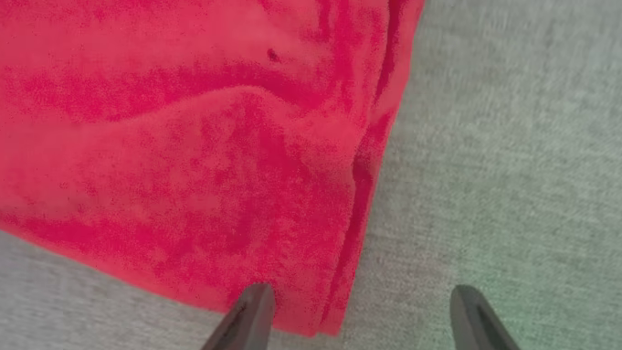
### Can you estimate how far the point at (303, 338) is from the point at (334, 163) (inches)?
approx. 2 inches

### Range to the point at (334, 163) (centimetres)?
approx. 10 centimetres

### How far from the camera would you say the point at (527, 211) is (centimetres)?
approx. 11 centimetres

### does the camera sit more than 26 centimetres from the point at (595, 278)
nope

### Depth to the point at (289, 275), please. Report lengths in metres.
approx. 0.11 metres

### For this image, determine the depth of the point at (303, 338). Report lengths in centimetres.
approx. 11 centimetres

